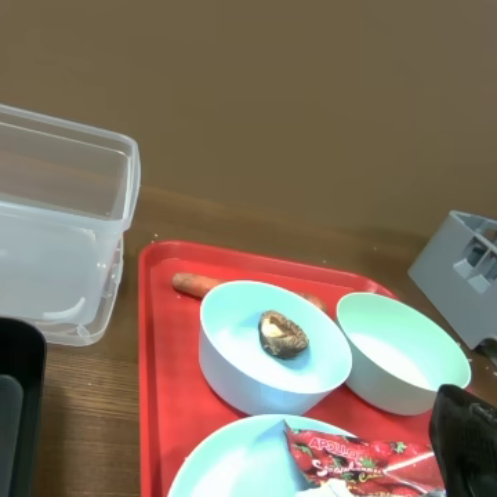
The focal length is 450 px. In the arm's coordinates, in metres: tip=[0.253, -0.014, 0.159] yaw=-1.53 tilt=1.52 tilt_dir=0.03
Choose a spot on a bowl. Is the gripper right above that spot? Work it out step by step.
Bowl: at (267, 385)
Spot straight below the gripper: below the picture
Error right in the picture ≈ 0.073 m
Error up in the picture ≈ 0.143 m
Picture right, in the arm's axes = (cos(yaw), sin(yaw)) = (cos(-1.53), sin(-1.53)) = (0.041, -0.999)
Picture up, in the arm's axes = (-sin(yaw), cos(yaw)) = (0.999, 0.041)
Move = error right × picture right + error up × picture up = 0.073 × (0.041, -0.999) + 0.143 × (0.999, 0.041) = (0.146, -0.067) m
New position = tip + move = (0.253, -0.014) + (0.146, -0.067) = (0.399, -0.081) m
Distance to move = √(0.146² + (-0.067)²) = 0.161 m
Lined up (within 0.02 m)? 0.161 ≥ 0.02, so no
